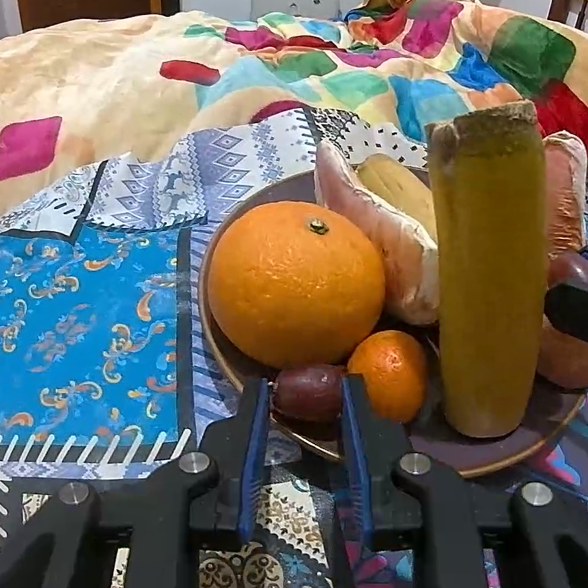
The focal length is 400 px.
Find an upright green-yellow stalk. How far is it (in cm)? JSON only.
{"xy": [491, 275], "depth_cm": 10.1}
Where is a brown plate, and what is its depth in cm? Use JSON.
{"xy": [501, 452], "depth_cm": 12.3}
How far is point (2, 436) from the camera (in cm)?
13.1
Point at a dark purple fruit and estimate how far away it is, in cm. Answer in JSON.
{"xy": [309, 392], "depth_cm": 12.3}
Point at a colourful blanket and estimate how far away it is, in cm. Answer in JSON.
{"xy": [306, 60], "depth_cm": 55.0}
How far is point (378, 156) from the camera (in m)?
0.219
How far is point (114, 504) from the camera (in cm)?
6.6
